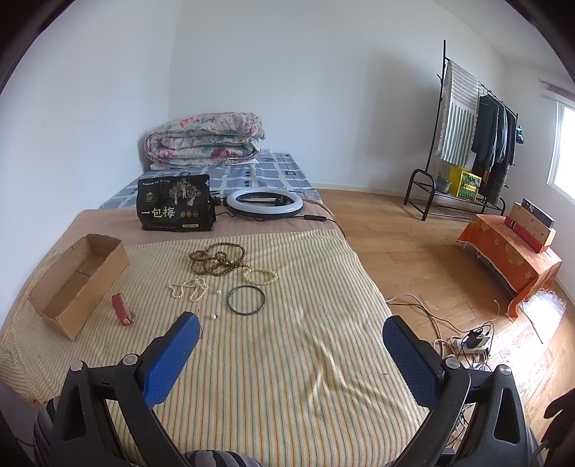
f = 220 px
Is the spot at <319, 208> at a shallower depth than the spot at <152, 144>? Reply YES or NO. YES
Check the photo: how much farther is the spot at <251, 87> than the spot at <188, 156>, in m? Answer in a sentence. Along the optical axis, the spot at <251, 87> is offset behind the spot at <188, 156> by 0.200 meters.
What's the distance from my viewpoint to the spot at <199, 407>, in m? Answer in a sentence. From the lens, the spot at <199, 407> is about 0.218 meters away.
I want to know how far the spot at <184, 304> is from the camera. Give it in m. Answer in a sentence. The estimated depth of the spot at <184, 304> from the camera is 0.362 meters.
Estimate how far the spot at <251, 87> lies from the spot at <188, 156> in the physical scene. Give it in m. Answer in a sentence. The segment joining the spot at <188, 156> and the spot at <251, 87> has a length of 0.785 meters.
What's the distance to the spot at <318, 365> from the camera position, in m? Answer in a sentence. Looking through the camera, the spot at <318, 365> is about 0.293 meters away.
